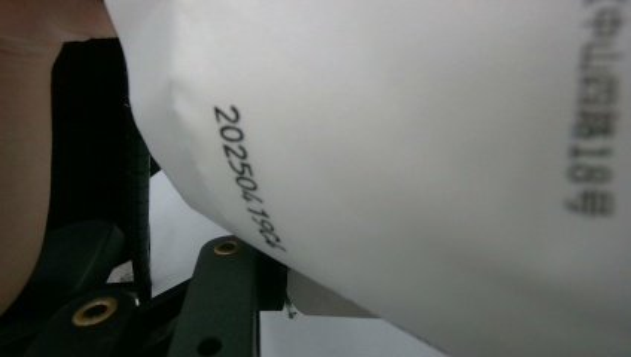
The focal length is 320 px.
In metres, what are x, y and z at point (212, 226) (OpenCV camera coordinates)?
(-0.084, 0.040, 0.265)

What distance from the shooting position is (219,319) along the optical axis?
6.5 centimetres

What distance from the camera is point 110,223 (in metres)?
0.286

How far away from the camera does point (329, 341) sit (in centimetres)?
16.0

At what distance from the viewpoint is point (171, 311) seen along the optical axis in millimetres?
80

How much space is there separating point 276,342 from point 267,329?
1.0 cm

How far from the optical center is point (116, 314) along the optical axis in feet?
0.222

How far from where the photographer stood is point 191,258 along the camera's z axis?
250 millimetres

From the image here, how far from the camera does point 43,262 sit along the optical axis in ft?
0.826

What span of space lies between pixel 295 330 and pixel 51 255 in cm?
22.0

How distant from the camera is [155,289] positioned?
24.5 centimetres

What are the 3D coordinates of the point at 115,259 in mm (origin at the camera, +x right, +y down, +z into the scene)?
(-168, 69, 271)

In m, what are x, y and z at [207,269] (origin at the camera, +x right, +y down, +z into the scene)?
(-0.027, 0.023, 0.081)

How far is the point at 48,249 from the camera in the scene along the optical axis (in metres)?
0.262
